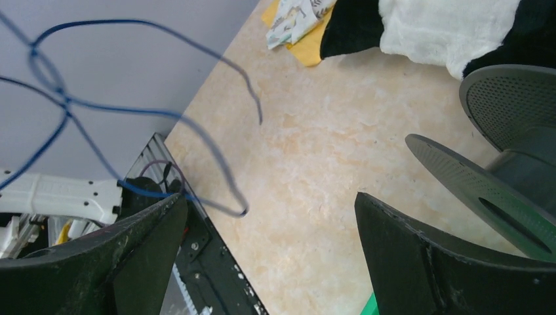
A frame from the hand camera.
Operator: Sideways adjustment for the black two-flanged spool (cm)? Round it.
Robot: Should be 12cm to the right.
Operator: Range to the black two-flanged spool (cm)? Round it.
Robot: That's 14cm.
